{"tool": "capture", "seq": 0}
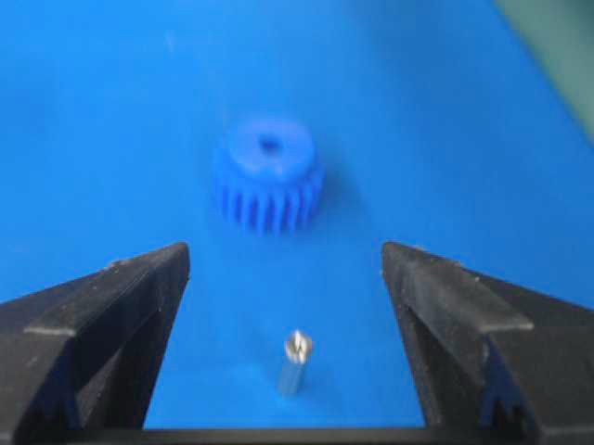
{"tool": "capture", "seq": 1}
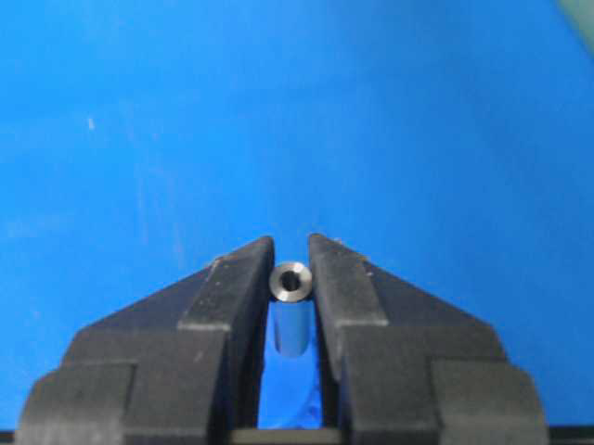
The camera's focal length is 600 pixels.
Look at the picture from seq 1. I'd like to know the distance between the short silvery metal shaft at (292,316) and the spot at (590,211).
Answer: Just about 21 cm.
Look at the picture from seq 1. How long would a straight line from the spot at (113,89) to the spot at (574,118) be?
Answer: Just about 25 cm.
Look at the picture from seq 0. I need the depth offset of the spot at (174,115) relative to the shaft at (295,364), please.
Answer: 14 cm farther.
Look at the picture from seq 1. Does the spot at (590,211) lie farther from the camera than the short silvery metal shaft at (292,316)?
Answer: Yes.
